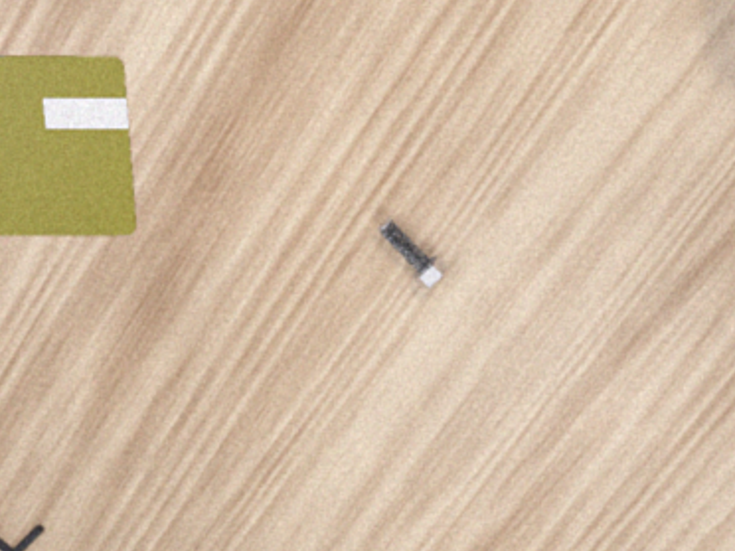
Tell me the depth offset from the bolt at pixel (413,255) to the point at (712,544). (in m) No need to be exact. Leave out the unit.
0.04
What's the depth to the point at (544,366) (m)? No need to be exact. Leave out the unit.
0.29
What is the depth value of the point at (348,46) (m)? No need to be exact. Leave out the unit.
0.26
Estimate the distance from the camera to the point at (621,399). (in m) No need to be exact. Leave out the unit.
0.30
